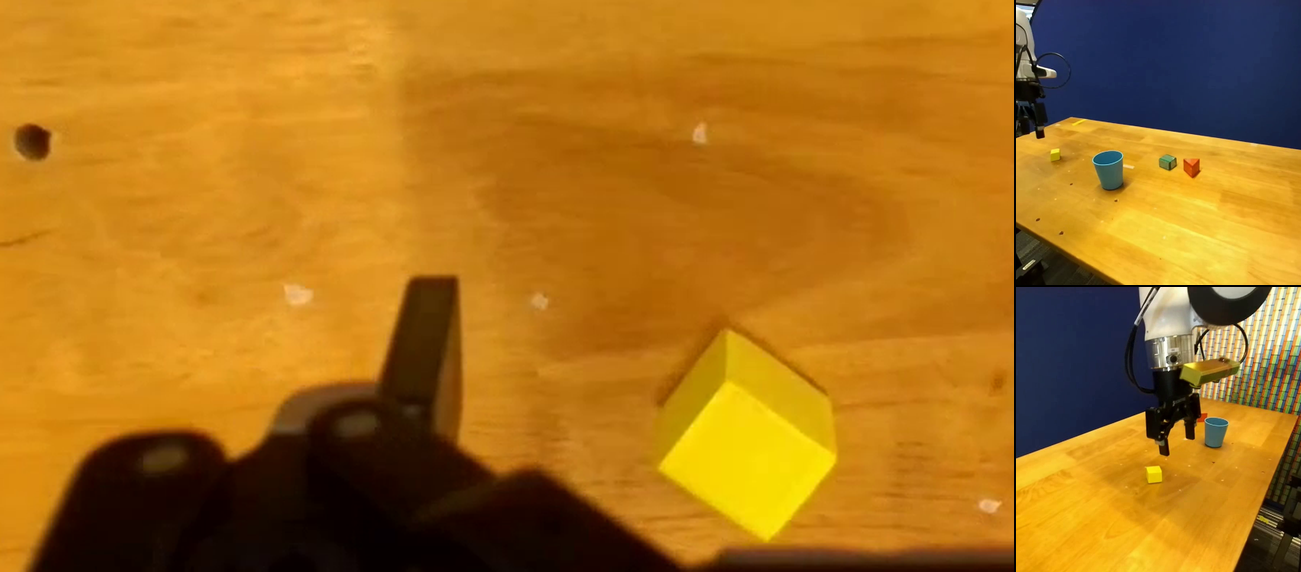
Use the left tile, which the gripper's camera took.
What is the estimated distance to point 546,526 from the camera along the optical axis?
0.092 metres

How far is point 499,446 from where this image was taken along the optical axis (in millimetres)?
283

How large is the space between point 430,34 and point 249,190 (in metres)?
0.061

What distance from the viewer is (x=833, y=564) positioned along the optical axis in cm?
9.7

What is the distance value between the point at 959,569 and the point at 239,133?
0.211 metres

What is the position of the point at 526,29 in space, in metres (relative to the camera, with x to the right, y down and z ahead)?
(0.005, -0.062, 0.252)

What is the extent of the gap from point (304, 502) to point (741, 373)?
0.513ft

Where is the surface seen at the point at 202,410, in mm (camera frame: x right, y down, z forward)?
(-80, 33, 288)

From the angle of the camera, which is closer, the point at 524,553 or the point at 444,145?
the point at 524,553

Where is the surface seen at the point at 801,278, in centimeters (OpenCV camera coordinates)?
(7.4, -0.2, 26.3)

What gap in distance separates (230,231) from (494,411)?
0.082 meters

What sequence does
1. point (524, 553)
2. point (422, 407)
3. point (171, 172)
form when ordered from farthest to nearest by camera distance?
point (171, 172) → point (422, 407) → point (524, 553)

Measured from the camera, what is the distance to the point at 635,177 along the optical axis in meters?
0.260

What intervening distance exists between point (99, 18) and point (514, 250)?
11.6 centimetres

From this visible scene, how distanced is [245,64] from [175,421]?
3.83 inches

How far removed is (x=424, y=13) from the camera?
9.98 inches

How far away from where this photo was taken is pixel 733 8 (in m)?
0.247

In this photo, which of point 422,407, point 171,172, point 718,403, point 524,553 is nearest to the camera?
point 524,553

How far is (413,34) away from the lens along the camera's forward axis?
255 millimetres

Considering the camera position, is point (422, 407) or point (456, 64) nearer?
point (422, 407)

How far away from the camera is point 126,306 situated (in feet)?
0.924

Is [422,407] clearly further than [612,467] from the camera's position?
No

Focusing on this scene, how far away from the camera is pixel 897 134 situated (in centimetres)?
25.1
